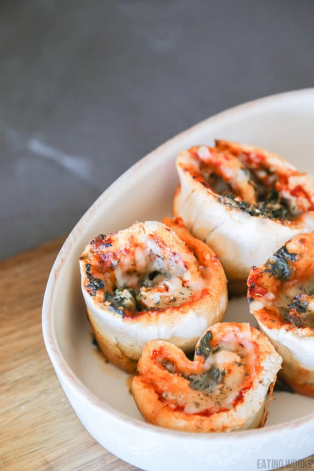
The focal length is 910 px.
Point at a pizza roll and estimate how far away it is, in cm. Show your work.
Location: (150, 290)
Edges: (86, 309), (220, 266)
Size in pixels = sqrt((220 - 86)**2 + (309 - 266)**2) = 141 px
Physical size ~ 6.0 cm
Distance = focal length * physical size / size in pixels = 910 * 6.0 / 141 = 38.7 cm
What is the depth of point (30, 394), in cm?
40.3
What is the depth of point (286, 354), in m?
0.376
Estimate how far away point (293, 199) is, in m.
0.431
